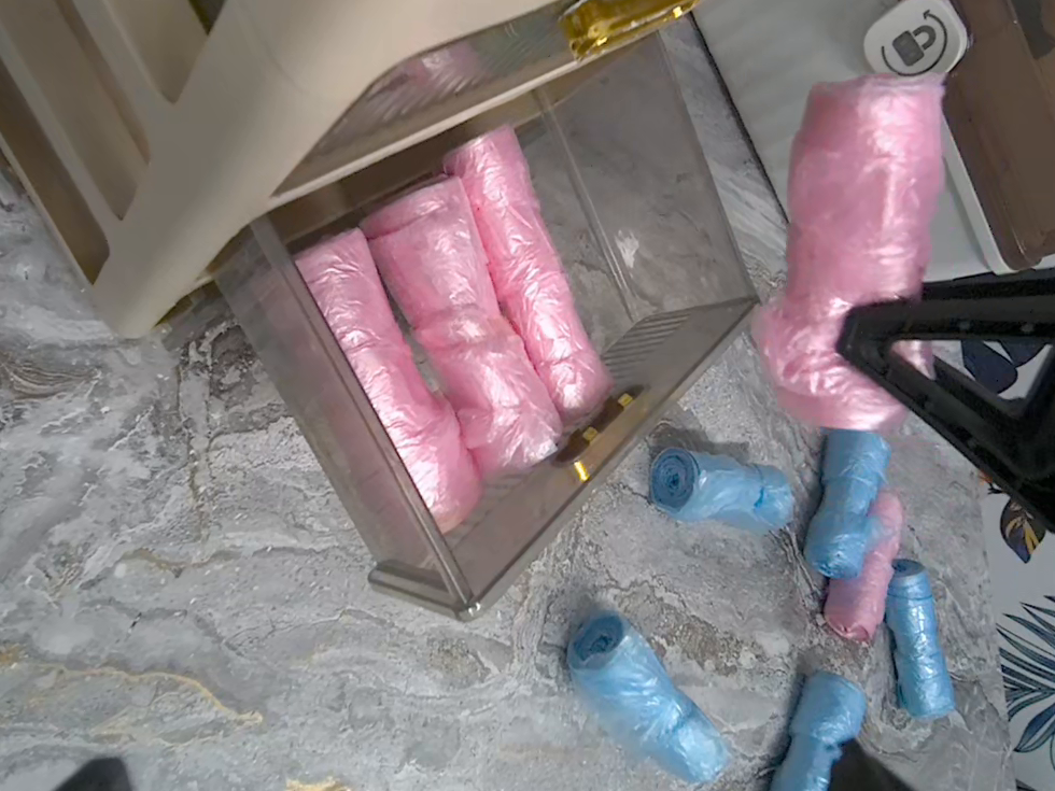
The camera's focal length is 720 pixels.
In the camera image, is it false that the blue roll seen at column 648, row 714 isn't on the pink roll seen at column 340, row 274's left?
No
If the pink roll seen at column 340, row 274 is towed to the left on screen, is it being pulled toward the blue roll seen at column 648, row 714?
No
